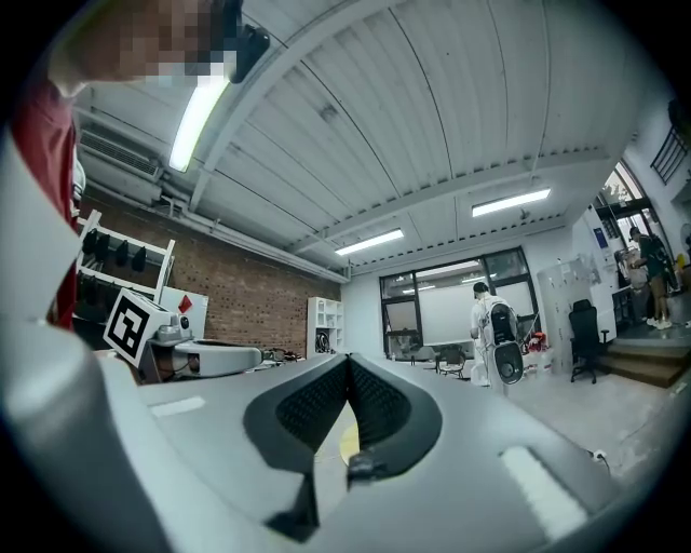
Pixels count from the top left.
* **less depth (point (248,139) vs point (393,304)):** point (248,139)
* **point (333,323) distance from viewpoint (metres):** 3.67
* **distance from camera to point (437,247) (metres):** 3.31
